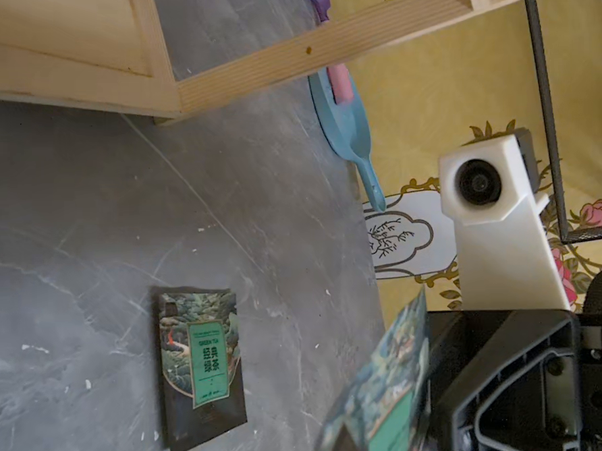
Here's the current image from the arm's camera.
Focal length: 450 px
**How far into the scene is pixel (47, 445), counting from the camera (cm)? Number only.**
21.3

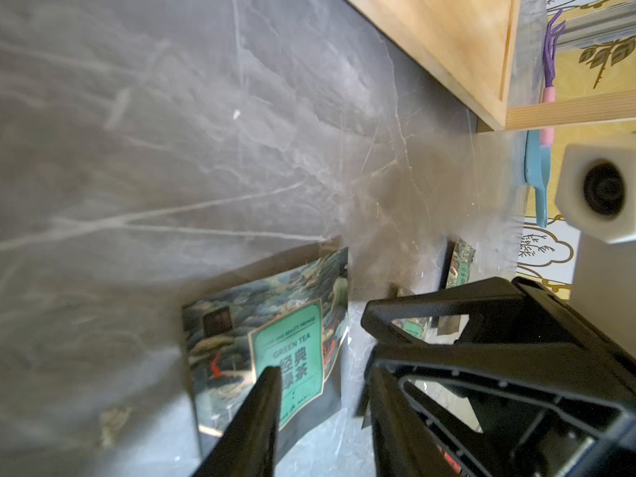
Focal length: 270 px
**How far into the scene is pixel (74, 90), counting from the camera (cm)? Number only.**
6.3

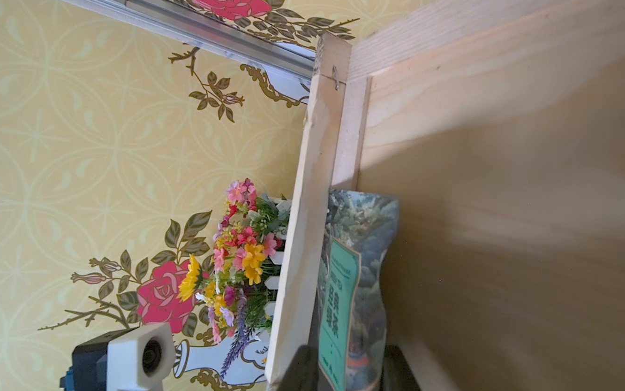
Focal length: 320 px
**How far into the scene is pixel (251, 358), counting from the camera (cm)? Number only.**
67.3

